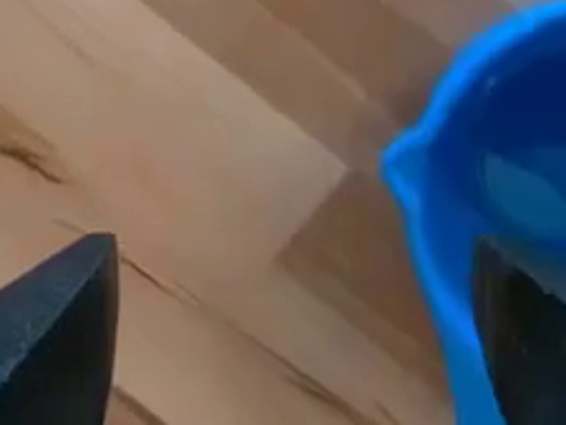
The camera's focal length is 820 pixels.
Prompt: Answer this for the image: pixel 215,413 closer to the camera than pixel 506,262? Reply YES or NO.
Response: NO

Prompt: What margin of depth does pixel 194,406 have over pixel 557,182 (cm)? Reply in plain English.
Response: Just about 3.2 cm.

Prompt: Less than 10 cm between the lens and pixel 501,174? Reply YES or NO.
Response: NO

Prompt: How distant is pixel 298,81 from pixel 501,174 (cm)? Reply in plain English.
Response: Roughly 5.2 cm in a straight line.

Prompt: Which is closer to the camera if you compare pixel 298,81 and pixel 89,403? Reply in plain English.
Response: Going with pixel 89,403.

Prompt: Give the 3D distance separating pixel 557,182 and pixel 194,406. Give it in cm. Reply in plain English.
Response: Somewhere around 11.0 cm.

